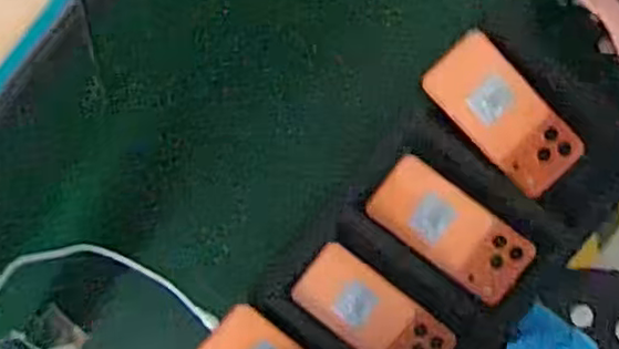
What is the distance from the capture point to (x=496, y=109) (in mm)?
714

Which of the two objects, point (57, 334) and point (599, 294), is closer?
point (57, 334)

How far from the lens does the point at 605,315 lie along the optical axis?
3.384ft

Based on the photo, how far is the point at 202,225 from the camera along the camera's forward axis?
72.7 centimetres

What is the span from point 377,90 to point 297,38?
0.095m

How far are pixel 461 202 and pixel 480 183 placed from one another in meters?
0.026

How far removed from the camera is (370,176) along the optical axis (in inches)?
29.57

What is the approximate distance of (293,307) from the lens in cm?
75.1

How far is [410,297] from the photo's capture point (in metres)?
0.749

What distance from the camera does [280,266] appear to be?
75.2 cm

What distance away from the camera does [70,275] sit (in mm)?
846

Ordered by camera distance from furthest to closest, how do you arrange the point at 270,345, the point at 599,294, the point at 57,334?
1. the point at 599,294
2. the point at 57,334
3. the point at 270,345

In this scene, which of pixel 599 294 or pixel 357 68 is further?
pixel 599 294

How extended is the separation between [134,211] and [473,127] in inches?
13.19

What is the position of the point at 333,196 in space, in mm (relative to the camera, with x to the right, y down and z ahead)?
(25, 23, 756)

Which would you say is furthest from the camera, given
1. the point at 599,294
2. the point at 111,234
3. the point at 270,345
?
the point at 599,294

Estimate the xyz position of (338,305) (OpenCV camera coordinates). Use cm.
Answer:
(2.9, 13.4, 75.2)

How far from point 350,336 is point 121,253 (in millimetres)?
244

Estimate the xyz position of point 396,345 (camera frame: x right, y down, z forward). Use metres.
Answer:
(0.088, 0.173, 0.743)

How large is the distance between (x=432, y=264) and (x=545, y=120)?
18.0 centimetres

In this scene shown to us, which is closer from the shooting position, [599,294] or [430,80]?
[430,80]

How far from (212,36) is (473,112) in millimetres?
261

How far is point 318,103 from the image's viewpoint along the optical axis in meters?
0.739
